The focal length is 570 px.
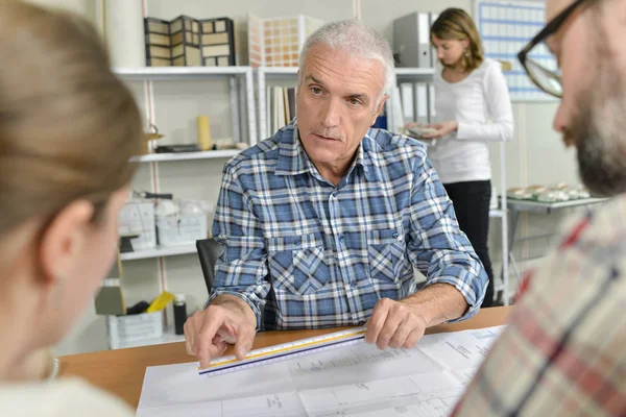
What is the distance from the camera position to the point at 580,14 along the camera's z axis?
1.70 feet

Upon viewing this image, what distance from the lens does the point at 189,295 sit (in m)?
3.08

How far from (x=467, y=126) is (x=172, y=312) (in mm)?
1771

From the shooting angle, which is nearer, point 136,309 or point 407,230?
point 407,230

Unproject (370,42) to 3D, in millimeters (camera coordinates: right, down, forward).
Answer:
(141, -405, 1382)

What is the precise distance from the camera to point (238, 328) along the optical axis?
3.48ft

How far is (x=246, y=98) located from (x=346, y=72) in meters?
1.64

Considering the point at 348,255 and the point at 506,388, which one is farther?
the point at 348,255

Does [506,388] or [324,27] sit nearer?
[506,388]

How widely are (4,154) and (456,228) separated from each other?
1.16 meters

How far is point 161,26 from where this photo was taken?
2.77 meters

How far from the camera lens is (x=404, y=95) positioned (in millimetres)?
3105

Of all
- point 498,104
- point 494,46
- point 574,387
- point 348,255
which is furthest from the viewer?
point 494,46

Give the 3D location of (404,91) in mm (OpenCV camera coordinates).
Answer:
(500, -643, 3107)

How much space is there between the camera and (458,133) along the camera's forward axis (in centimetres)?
265

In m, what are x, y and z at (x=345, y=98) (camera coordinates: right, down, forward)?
(0.08, -0.27, 1.38)

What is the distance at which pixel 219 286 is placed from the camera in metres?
1.30

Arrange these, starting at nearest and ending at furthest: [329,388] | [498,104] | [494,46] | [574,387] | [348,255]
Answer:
[574,387]
[329,388]
[348,255]
[498,104]
[494,46]

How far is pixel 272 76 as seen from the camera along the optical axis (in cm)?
308

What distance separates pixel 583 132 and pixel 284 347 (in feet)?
2.26

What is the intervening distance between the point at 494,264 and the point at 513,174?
2.08 feet

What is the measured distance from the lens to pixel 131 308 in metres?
2.78

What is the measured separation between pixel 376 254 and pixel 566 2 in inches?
35.0
